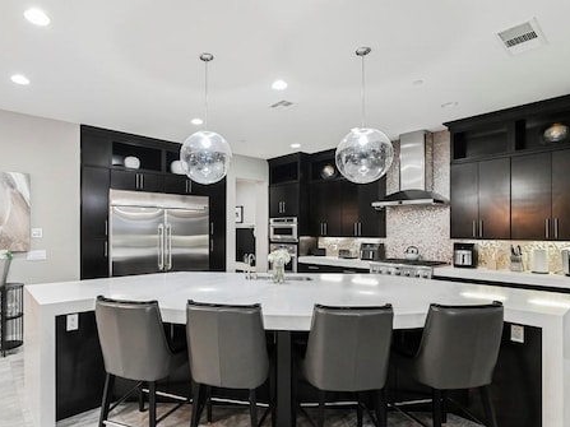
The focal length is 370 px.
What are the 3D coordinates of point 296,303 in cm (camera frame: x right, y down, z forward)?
(6, 59, 239)

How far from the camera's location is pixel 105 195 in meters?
5.07

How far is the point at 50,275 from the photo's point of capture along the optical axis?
4.40 meters

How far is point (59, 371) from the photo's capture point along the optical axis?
2.38 m

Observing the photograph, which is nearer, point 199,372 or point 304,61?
point 199,372

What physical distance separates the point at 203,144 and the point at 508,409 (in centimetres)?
288

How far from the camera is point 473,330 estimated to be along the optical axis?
213 centimetres

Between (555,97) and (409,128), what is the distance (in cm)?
155

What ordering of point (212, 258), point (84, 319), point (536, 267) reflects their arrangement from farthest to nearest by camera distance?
point (212, 258) → point (536, 267) → point (84, 319)

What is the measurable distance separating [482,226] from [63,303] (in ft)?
15.8

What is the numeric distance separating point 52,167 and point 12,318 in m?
1.94

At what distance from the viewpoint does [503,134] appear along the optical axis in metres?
5.24

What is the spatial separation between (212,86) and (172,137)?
2.23m

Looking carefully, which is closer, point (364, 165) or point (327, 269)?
point (364, 165)

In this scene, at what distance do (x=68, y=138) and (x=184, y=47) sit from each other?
2.80m

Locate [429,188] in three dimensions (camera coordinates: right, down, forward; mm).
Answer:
(2066, -360, 5768)

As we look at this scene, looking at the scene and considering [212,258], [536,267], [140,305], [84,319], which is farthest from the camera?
[212,258]

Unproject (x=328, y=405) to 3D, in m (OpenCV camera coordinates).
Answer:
(0.28, 1.31, 2.51)

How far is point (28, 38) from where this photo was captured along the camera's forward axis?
261 cm

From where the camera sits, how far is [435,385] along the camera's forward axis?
2.15 metres

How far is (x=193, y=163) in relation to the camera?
3.12 metres

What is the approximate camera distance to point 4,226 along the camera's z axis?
3.98 m

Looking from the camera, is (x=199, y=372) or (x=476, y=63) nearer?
(x=199, y=372)
